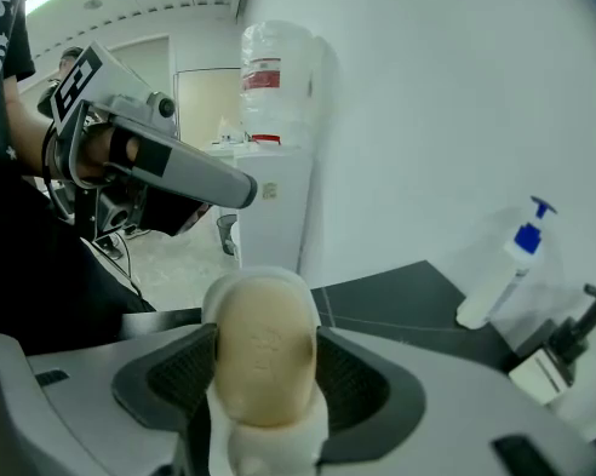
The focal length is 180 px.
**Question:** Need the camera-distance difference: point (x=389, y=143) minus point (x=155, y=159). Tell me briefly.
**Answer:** It's 27.6 cm deeper.

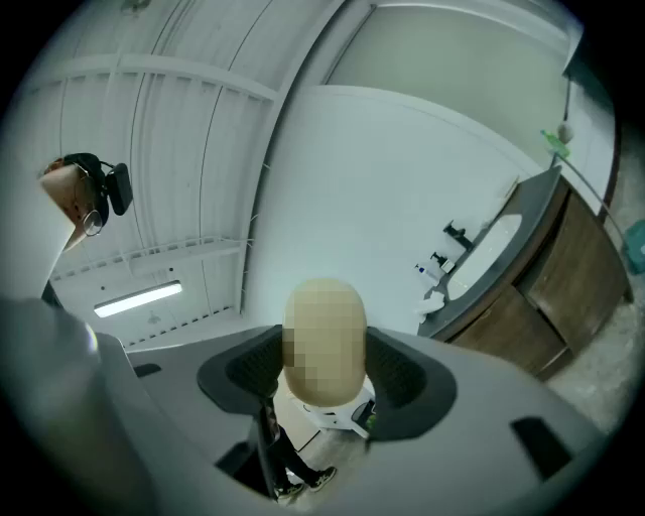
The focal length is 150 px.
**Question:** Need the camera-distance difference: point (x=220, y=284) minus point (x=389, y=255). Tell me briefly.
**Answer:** It's 149.5 cm deeper.

